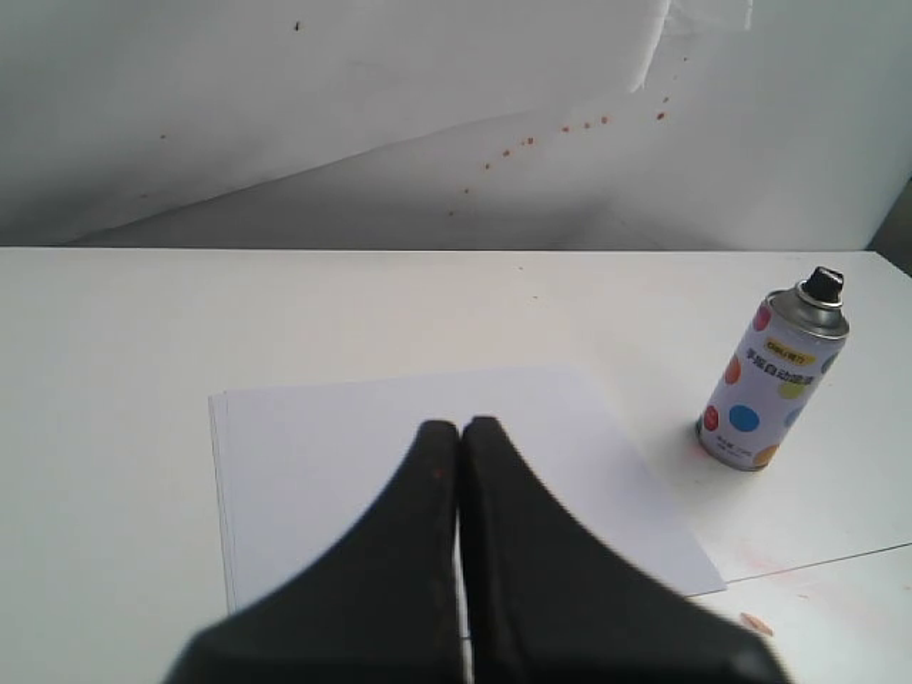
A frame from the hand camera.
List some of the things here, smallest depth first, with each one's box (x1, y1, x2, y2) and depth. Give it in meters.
white paper sheet: [211, 368, 724, 610], 0.465 m
spray paint can: [697, 266, 849, 470], 0.481 m

